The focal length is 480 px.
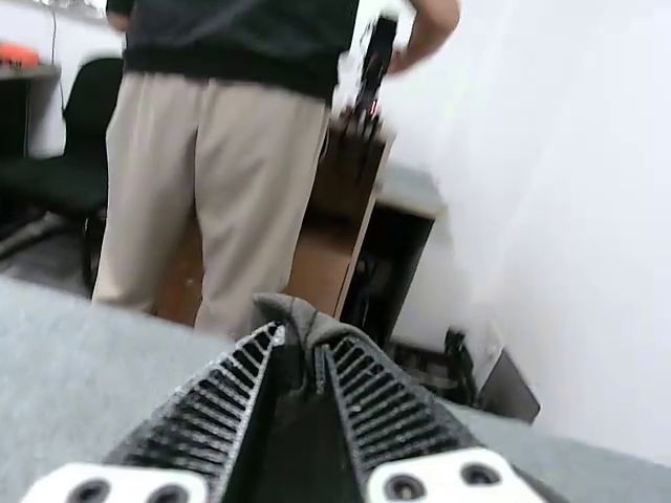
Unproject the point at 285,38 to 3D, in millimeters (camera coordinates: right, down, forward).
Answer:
(-53, -302, 694)

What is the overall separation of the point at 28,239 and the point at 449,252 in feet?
5.197

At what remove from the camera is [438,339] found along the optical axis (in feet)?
5.625

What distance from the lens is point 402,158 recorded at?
5.131 ft

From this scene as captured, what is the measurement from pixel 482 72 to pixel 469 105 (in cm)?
9.7

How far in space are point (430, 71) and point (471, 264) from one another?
63.6 centimetres

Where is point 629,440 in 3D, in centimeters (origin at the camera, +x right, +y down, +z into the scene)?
(58.7, 37.1, 90.7)

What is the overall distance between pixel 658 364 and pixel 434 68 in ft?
3.247

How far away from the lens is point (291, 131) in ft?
2.477

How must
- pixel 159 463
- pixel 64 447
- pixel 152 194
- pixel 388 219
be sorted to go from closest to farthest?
1. pixel 159 463
2. pixel 64 447
3. pixel 152 194
4. pixel 388 219

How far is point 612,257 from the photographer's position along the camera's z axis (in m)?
1.058

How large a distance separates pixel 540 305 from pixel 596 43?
27.74 inches

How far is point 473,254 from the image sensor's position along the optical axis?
1.593 metres

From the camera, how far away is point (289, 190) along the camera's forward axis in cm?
79.7

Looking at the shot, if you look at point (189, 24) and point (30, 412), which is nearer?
point (30, 412)

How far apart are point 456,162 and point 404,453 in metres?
1.529

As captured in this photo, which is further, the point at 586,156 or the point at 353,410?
the point at 586,156

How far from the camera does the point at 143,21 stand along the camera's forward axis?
725 millimetres

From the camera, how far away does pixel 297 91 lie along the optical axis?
28.88 inches

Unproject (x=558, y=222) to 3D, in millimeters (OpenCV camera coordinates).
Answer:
(631, -63, 1277)

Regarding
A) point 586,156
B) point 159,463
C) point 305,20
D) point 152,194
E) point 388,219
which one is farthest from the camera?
point 388,219

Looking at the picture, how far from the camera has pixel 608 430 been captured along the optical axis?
969 millimetres

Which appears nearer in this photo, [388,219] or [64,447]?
[64,447]
